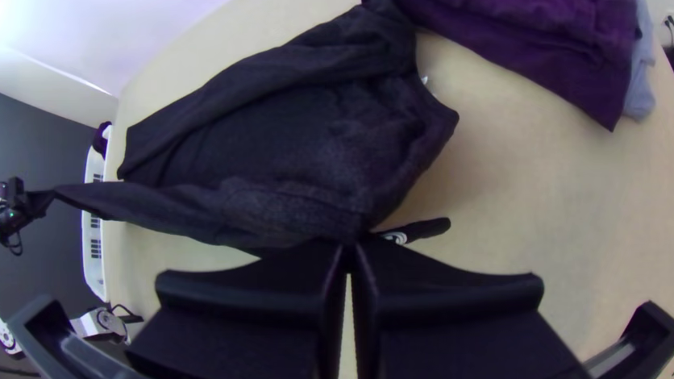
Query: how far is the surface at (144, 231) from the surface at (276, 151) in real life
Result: Approx. 37.5 cm
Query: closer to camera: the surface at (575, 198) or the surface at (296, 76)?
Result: The surface at (575, 198)
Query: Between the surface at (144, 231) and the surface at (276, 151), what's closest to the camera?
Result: The surface at (276, 151)
